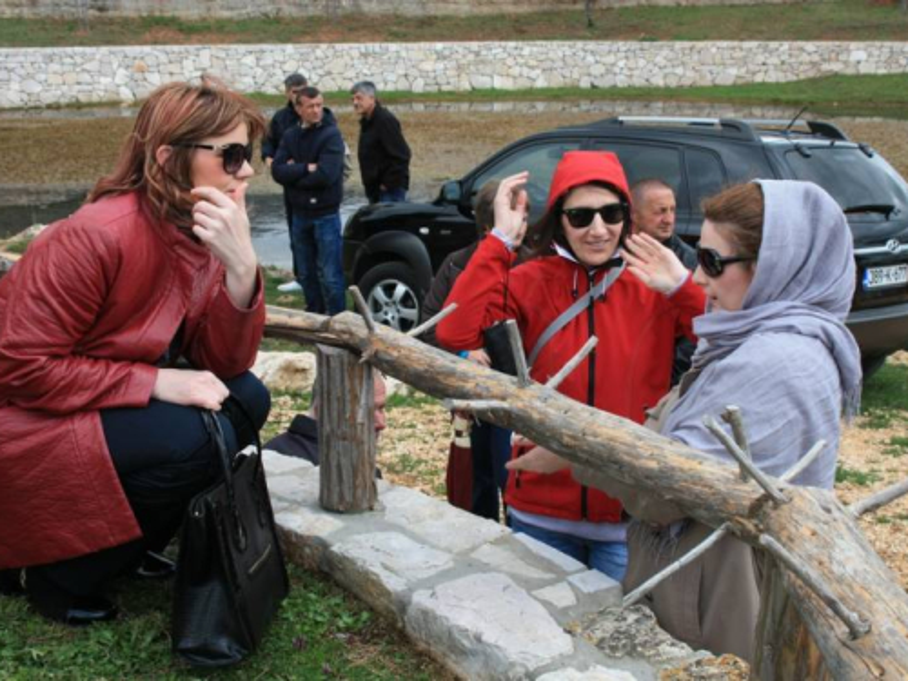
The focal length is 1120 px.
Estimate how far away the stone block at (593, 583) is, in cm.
336.3
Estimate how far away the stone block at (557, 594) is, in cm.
329.5
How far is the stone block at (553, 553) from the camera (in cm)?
351.8
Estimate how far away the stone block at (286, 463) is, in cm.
454.1
